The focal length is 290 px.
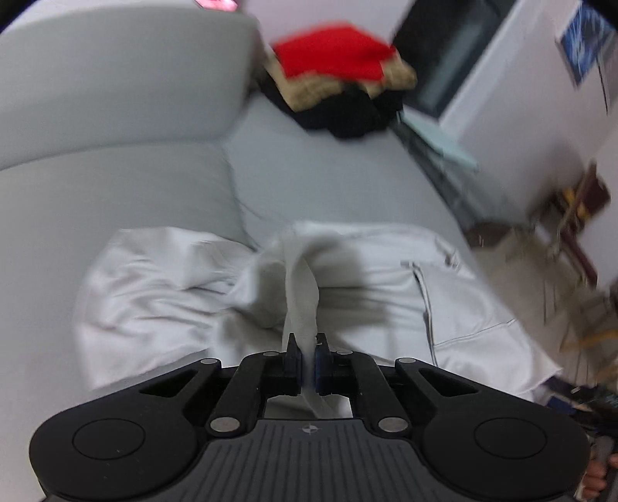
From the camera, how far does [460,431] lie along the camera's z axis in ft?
0.176

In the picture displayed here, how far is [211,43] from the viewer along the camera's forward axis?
0.342 meters

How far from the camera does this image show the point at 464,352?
0.857 feet

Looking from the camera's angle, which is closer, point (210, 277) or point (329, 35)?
point (210, 277)

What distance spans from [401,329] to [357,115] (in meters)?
0.327

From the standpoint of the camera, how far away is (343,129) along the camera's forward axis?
1.333ft

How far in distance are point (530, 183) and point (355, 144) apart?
1.841 metres

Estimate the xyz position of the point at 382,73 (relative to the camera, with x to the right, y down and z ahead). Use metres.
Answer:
(0.117, -0.333, 0.385)

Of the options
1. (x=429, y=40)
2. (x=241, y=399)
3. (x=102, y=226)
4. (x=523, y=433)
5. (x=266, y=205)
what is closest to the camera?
(x=523, y=433)

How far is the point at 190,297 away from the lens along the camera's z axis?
0.868ft

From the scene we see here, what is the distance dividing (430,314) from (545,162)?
196.1 centimetres

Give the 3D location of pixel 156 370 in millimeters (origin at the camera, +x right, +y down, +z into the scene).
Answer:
(-128, 80, 203)

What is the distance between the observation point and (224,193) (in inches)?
15.20

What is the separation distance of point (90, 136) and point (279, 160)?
0.326 m

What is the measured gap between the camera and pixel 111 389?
6.96 inches

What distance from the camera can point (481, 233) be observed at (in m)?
0.670

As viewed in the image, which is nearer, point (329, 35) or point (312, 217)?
point (312, 217)

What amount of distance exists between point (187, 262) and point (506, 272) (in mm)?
1623

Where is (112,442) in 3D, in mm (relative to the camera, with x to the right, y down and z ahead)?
(-45, 38, 45)

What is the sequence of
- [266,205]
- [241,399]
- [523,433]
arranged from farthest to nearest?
1. [266,205]
2. [241,399]
3. [523,433]

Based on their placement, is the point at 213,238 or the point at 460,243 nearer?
the point at 213,238

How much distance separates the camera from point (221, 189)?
15.26 inches

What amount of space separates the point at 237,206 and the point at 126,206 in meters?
0.155
